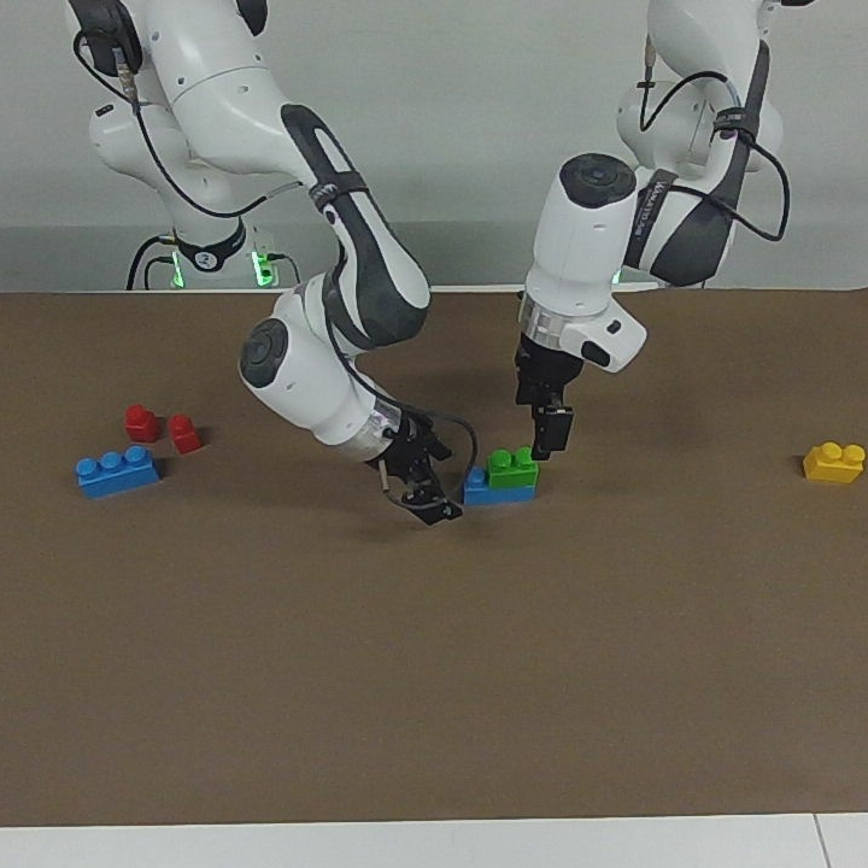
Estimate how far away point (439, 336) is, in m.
1.186
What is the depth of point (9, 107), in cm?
160.8
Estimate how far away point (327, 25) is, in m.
1.496
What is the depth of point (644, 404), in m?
1.109
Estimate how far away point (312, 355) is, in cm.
72.4
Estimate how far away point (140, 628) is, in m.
0.898
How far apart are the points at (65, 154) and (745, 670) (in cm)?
173.9
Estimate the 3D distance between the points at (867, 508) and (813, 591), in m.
0.168
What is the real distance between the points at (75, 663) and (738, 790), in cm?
76.4
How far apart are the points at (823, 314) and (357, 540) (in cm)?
85.3
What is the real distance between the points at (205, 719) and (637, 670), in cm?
50.3
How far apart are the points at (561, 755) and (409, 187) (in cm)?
141.1
